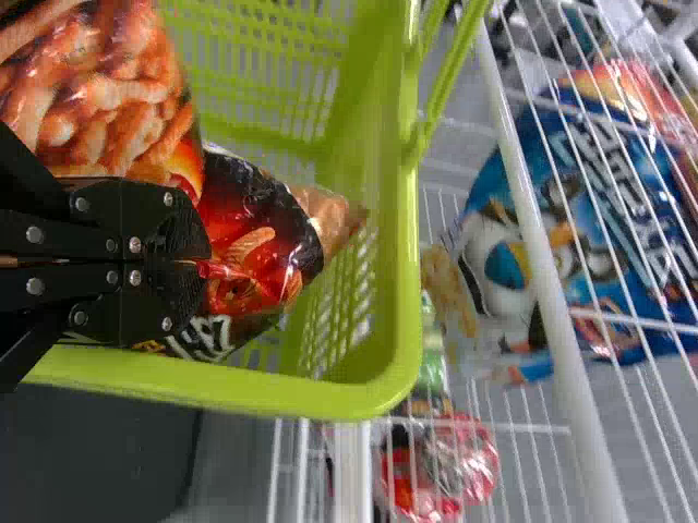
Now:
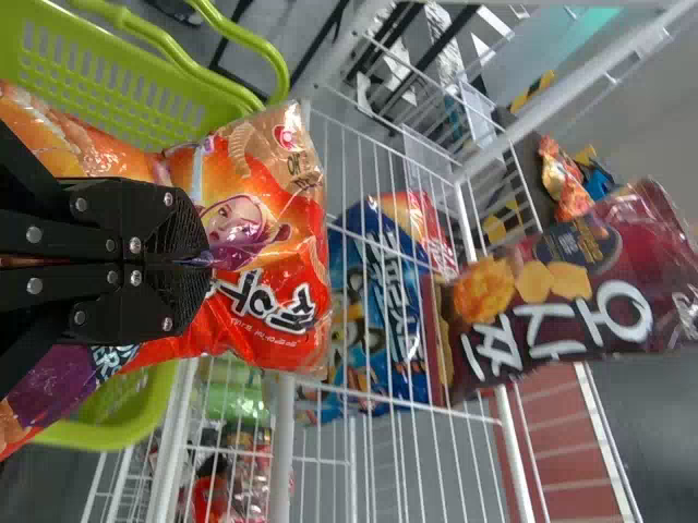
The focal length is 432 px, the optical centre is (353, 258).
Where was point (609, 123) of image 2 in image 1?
out of view
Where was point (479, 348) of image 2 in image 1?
out of view
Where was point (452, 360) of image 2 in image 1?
out of view
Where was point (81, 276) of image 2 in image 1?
on the gripper
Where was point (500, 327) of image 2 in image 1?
out of view
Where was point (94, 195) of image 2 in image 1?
on the gripper
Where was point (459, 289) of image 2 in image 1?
out of view
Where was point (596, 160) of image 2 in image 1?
out of view
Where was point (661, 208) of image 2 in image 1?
out of view
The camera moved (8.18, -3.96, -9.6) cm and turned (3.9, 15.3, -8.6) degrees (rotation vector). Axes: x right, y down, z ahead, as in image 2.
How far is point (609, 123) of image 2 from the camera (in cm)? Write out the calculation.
In image 1: out of view, so can't triangulate
Depth by eye ≈ 177.9 cm
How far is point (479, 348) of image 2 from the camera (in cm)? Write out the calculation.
In image 1: out of view, so can't triangulate
Depth by eye ≈ 38.5 cm
